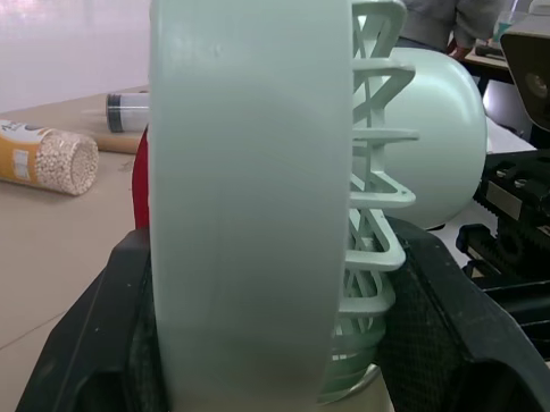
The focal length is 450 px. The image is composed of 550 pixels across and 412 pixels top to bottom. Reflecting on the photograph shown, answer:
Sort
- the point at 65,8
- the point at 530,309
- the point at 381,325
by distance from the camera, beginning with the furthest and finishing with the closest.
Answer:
the point at 65,8 > the point at 530,309 > the point at 381,325

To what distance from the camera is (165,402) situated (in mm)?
69

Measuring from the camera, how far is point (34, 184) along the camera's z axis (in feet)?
1.24

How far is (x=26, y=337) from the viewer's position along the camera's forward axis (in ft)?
0.83

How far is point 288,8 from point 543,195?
0.334 ft

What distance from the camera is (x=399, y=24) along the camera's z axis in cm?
7.3

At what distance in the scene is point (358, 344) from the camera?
76 millimetres

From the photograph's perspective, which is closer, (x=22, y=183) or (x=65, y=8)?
(x=22, y=183)

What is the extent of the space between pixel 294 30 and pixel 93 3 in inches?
31.77

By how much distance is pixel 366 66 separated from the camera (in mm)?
71

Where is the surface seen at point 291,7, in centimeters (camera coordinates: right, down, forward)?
(0.2, -2.6, 5.8)

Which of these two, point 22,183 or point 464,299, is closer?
point 464,299

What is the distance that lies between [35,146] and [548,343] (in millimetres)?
384

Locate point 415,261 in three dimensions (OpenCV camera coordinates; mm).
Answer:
(22, 9, 71)

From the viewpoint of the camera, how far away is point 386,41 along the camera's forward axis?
7.4cm

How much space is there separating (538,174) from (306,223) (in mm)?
107

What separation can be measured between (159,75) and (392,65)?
37 mm

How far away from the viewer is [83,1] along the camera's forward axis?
71.2 cm

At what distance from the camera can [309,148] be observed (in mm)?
57

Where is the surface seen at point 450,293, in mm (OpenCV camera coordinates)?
(25, 13, 66)

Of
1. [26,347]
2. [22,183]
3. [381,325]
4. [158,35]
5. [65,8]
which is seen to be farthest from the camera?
[65,8]

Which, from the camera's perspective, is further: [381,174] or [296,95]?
[381,174]
